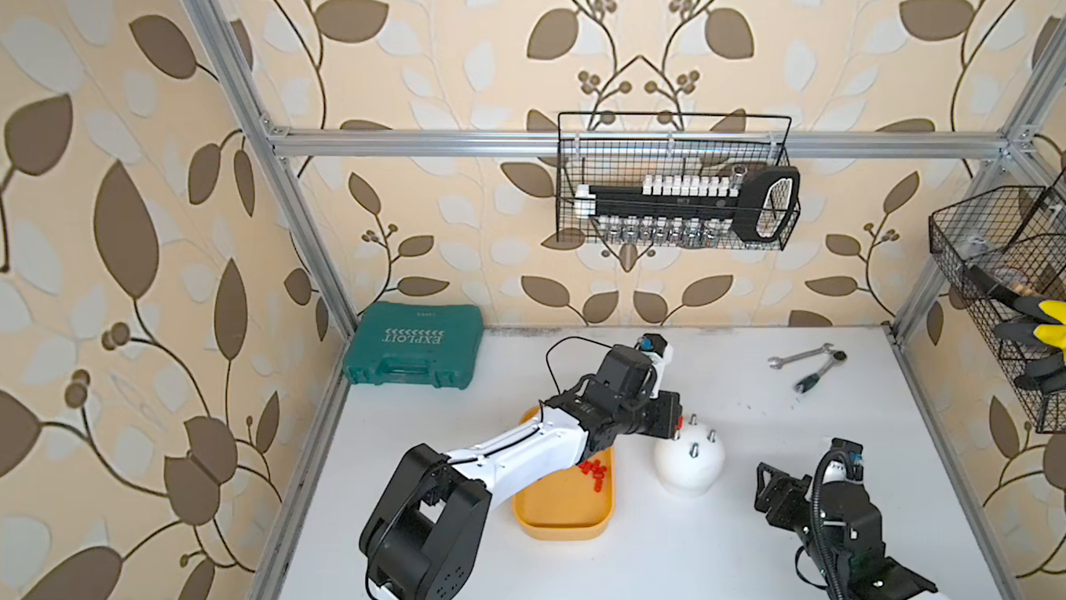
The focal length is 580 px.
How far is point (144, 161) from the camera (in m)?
0.712
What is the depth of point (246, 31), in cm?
83.3
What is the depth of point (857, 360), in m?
1.181
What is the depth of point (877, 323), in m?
1.264
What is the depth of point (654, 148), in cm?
92.8
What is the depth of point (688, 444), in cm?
90.6
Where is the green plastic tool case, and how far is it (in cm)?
(392, 344), 113.9 cm
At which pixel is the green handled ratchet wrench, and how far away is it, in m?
(805, 383), 1.115 m
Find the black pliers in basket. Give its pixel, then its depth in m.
(1047, 371), 0.650 m
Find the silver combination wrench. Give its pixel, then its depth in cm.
(776, 361), 116.9 cm
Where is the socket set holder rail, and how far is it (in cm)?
(756, 203), 85.2 cm
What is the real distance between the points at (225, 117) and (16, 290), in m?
0.456
